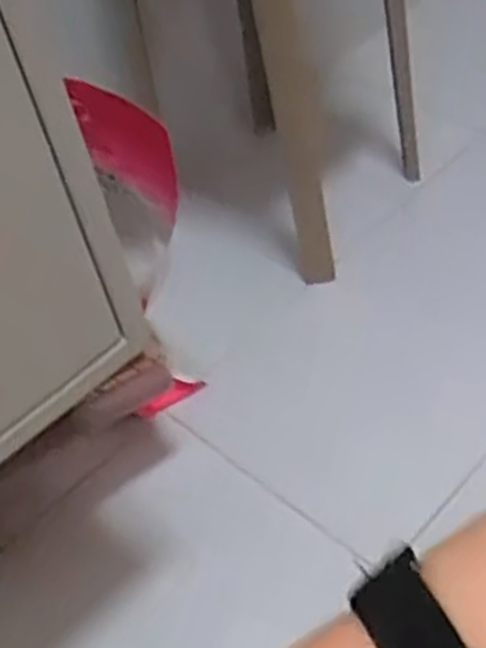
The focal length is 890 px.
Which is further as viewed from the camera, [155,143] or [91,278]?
[155,143]

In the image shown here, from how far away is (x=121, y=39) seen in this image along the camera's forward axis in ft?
3.299

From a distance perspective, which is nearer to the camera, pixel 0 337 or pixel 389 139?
pixel 0 337

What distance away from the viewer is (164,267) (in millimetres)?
832

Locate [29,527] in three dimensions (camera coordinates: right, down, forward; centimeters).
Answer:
(-20.1, 19.3, 87.1)

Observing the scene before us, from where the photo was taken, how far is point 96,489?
2.896 feet

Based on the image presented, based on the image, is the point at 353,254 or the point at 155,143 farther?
the point at 353,254

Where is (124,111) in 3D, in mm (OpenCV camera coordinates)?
(-92, -165, 704)

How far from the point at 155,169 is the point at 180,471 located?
31.1 cm

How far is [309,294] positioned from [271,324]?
0.190 ft

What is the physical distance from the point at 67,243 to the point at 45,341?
0.234 feet

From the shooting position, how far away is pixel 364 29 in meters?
0.999

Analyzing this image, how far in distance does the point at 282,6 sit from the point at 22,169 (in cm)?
49.8

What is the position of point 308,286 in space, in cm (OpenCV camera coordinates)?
(7.6, -4.4, 103.6)

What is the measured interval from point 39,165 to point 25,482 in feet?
1.463

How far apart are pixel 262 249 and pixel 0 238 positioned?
51.9 cm

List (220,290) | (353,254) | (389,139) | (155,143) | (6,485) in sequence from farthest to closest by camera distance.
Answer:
(353,254)
(389,139)
(220,290)
(6,485)
(155,143)

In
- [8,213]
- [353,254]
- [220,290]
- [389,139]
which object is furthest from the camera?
[353,254]

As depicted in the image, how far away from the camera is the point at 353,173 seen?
3.999 ft

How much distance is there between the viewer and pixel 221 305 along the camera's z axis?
1.015 meters

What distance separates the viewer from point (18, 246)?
21.06 inches

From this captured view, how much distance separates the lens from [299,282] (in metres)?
1.034

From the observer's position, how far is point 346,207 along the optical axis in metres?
1.294
